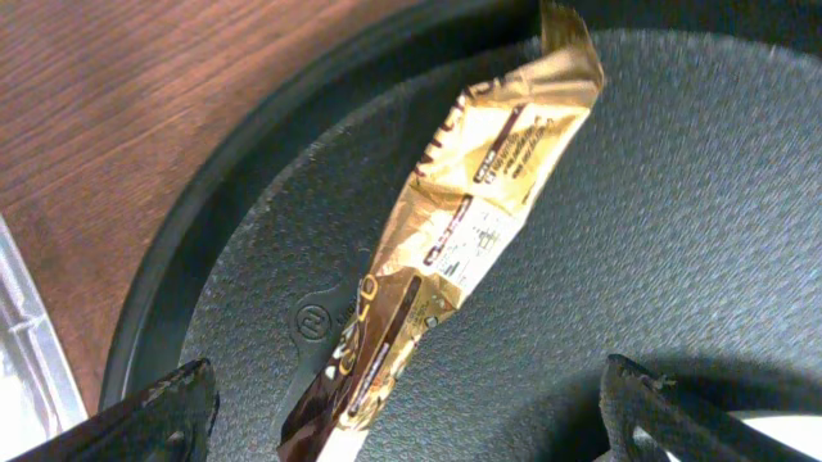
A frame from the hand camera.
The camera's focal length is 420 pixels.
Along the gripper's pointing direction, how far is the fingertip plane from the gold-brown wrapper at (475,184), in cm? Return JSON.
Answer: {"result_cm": 6.1}
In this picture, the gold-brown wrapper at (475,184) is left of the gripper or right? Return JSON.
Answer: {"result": "right"}
